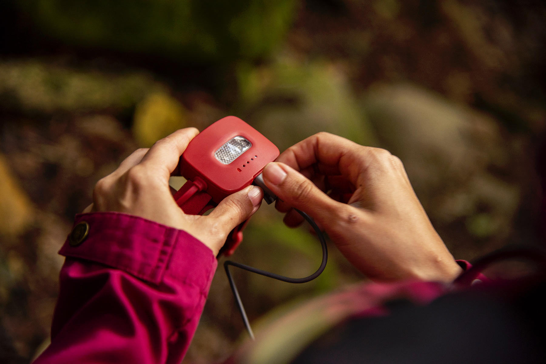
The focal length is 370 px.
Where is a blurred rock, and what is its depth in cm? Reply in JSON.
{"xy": [451, 161], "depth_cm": 67.4}
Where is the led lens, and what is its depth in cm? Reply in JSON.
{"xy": [232, 149], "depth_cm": 30.0}
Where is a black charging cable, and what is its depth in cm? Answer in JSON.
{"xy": [275, 275], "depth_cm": 27.5}
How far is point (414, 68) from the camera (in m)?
0.965
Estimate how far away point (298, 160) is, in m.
0.326
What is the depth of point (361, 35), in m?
0.947
